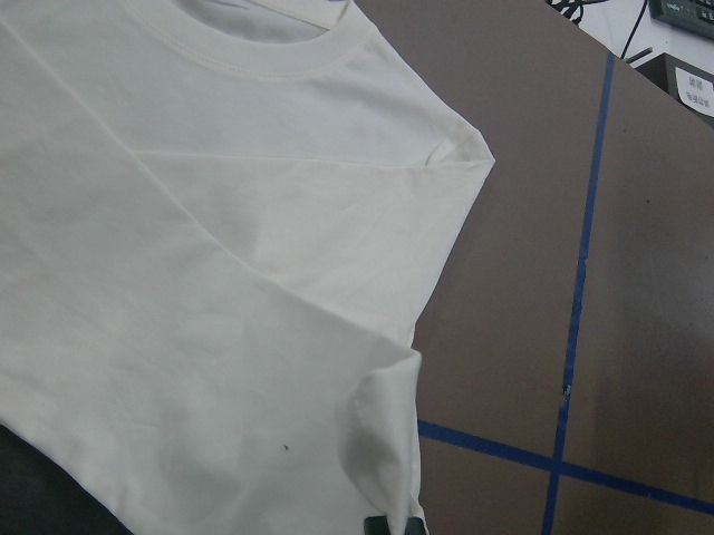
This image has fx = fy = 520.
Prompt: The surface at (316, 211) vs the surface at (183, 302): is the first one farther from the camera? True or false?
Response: True.

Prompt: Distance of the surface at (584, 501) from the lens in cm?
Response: The camera is 40.4cm from the surface at (584, 501).

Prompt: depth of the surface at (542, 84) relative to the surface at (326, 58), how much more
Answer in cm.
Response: Around 10.0cm, I think.

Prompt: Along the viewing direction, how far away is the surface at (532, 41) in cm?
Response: Somewhere near 46.8cm.

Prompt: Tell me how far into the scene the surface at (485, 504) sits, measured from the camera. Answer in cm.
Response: 36.1cm or so.

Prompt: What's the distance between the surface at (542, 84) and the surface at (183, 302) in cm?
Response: approx 36.5cm

